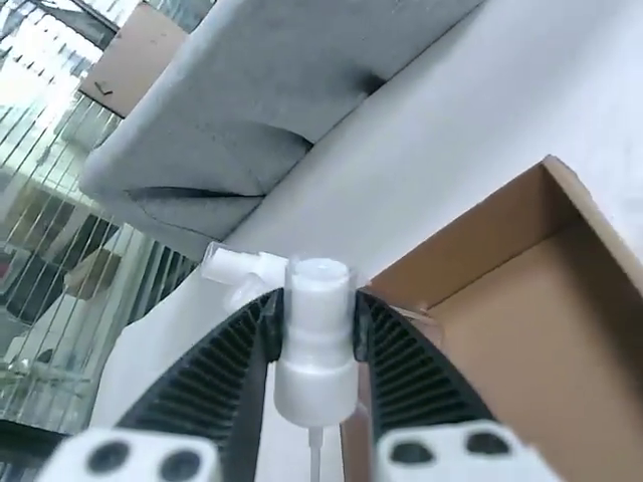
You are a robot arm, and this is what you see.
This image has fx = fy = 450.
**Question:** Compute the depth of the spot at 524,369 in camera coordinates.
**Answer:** around 9.6 in

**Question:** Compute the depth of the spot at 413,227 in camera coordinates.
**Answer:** around 14.0 in

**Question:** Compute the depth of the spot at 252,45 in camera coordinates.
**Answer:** around 15.8 in

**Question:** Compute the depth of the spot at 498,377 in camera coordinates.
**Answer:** around 10.0 in

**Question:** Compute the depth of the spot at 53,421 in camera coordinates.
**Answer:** around 26.7 in

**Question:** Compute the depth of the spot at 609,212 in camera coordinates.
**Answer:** around 9.7 in

